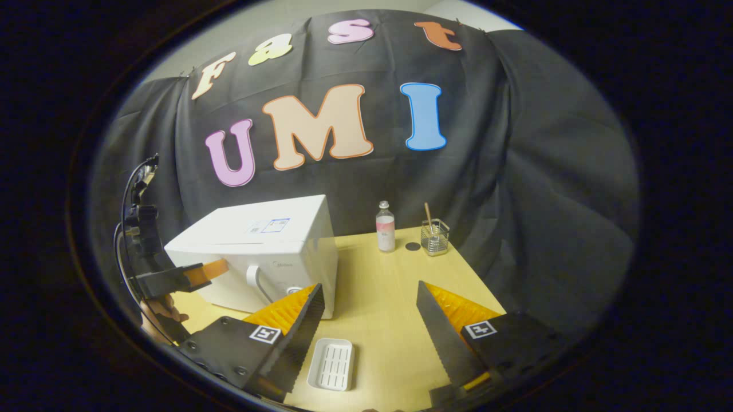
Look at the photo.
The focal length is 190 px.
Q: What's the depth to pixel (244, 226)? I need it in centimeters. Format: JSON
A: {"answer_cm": 34.9}
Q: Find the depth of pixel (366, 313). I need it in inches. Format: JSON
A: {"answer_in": 14.7}
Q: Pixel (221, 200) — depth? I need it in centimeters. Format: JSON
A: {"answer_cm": 64.5}
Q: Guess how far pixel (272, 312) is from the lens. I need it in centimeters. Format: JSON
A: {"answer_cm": 8.6}
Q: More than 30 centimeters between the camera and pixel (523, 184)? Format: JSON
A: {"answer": true}
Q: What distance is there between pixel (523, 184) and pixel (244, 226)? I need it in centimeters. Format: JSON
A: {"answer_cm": 94.1}
